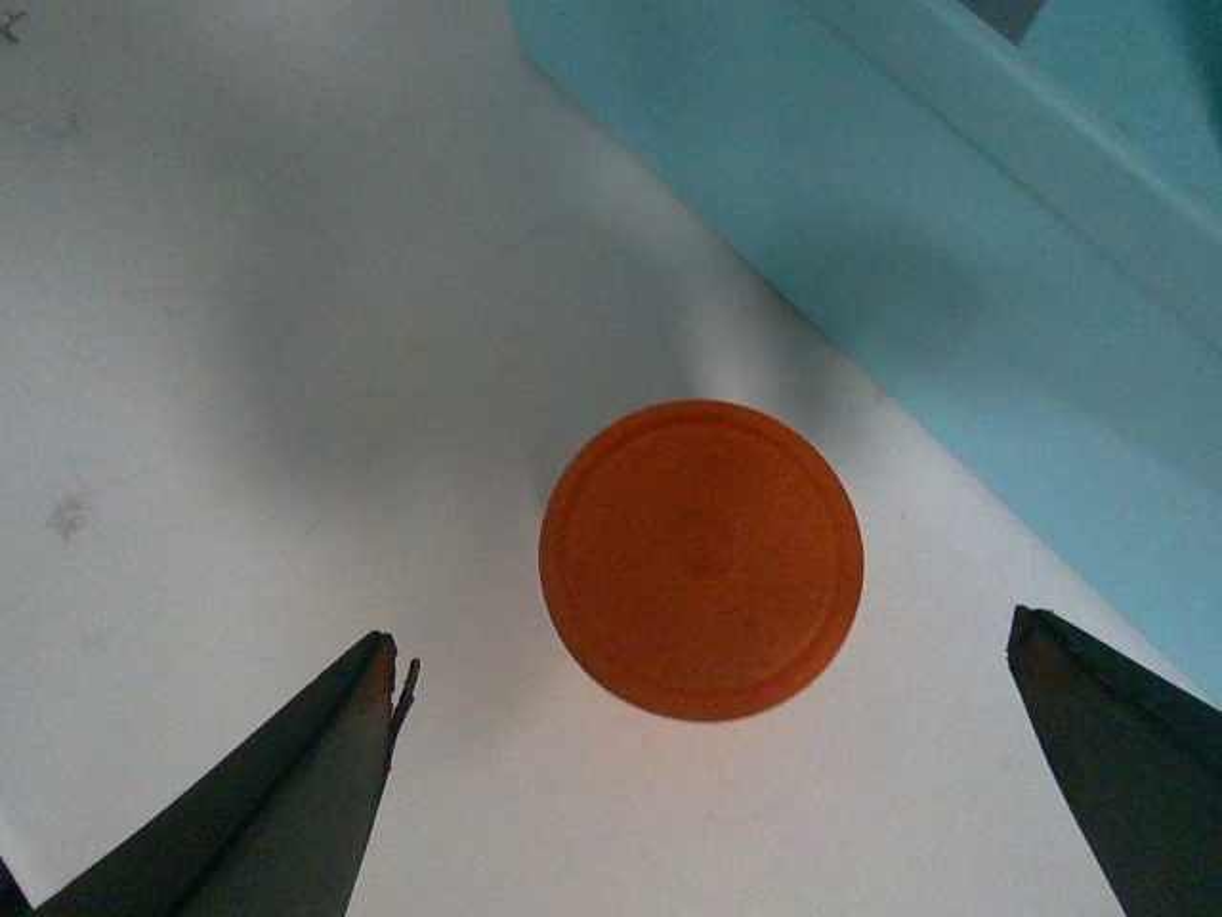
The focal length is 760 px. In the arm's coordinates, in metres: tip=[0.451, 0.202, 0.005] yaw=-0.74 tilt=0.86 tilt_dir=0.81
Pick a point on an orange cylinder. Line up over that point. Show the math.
Orange cylinder: pixel (701, 558)
Going straight down, the gripper lands at: (668, 641)
Gap right in the picture ≈ 0.005 m
Gap up in the picture ≈ 0.011 m
Picture right, in the arm's axes = (cos(yaw), sin(yaw)) = (cos(-0.74), sin(-0.74)) = (0.738, -0.674)
Picture up, in the arm's axes = (-sin(yaw), cos(yaw)) = (0.674, 0.738)
Move = gap right * picture right + gap up * picture up = 0.005 * (0.738, -0.674) + 0.011 * (0.674, 0.738) = (0.011, 0.005) m
New position = tip + move = (0.451, 0.202) + (0.011, 0.005) = (0.462, 0.207) m
Length of the move = sqrt(0.011^2 + 0.005^2) = 0.012 m
Lined up to begin with (within 0.02 m)? 0.012 < 0.02, so yes
